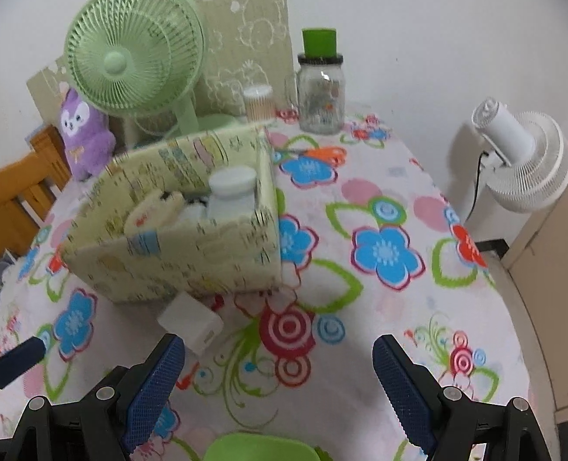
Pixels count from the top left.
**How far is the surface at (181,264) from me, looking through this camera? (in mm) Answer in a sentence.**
The surface at (181,264) has a depth from the camera of 200 millimetres.

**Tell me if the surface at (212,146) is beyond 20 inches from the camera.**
no

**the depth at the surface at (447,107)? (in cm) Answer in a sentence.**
Looking through the camera, the surface at (447,107) is about 55.2 centimetres away.

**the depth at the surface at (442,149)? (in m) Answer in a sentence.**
The range from the camera to the surface at (442,149) is 0.646 metres.

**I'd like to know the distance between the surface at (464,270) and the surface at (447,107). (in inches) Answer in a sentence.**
Taking depth into account, the surface at (464,270) and the surface at (447,107) are 20.9 inches apart.

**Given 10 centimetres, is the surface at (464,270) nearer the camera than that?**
no

